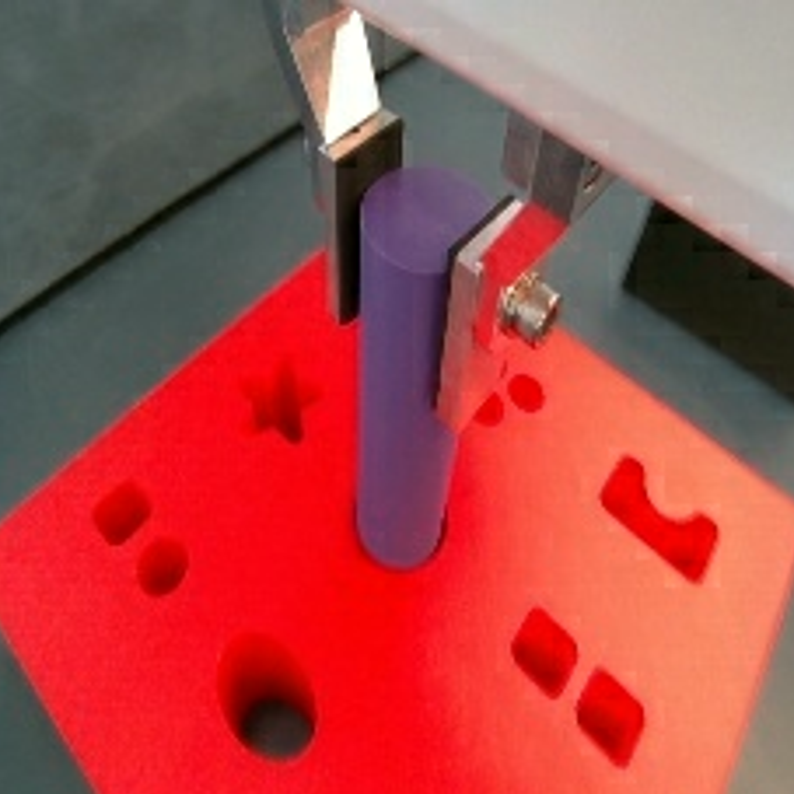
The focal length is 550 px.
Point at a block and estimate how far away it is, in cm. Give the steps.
Location: (561, 697)
Edge pixels: (18, 509), (742, 726)
Size in pixels = √((742 - 18)² + (726 - 509)²) = 756 px
Physical size ≈ 25.6 cm
Depth = focal length × physical size / size in pixels = 550 × 25.6 / 756 = 18.6 cm
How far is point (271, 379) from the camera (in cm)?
24.2
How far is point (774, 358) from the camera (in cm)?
30.3
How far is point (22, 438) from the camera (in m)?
0.279
